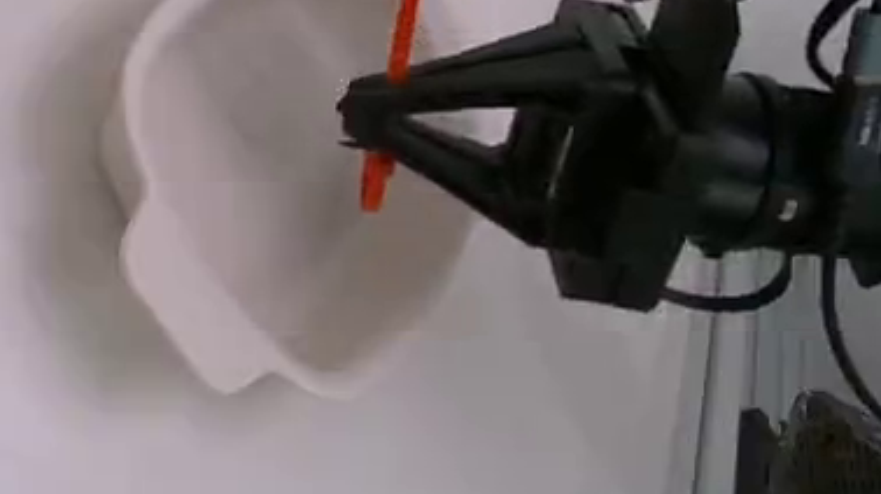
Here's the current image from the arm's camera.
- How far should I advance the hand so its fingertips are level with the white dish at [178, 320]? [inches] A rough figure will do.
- That'd be 5 in.
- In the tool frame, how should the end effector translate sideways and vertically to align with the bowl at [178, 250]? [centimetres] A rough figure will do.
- Aligning the claw with the bowl at [178, 250] in gripper coordinates takes 4 cm to the left and 7 cm down.
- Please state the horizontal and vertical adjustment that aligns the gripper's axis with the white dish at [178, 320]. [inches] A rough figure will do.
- Move the gripper 2 in to the left and 3 in down.
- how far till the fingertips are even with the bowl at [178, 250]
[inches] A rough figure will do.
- Approximately 6 in.
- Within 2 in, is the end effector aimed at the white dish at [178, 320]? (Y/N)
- N
